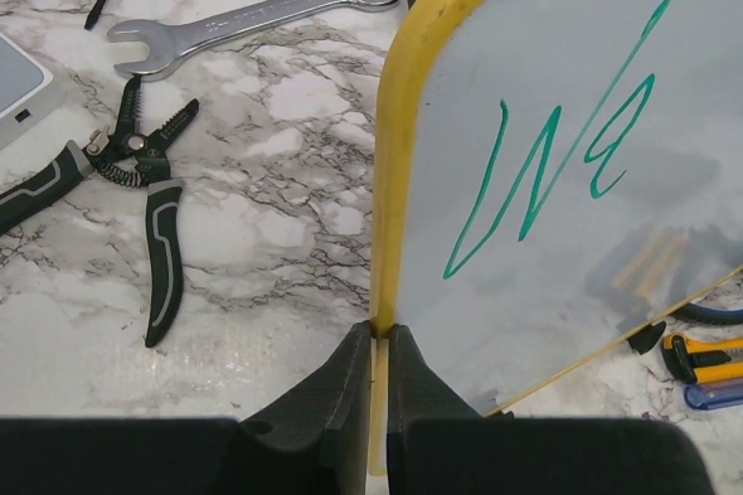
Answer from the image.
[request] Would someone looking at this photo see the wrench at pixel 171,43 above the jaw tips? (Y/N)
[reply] Y
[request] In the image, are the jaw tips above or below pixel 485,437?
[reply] above
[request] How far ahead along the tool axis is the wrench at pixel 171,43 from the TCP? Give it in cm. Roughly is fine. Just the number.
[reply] 26
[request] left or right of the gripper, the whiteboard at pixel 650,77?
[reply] right
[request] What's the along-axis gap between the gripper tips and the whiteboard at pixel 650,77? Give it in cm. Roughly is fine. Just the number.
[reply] 3
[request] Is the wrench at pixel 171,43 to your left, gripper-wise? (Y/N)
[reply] Y
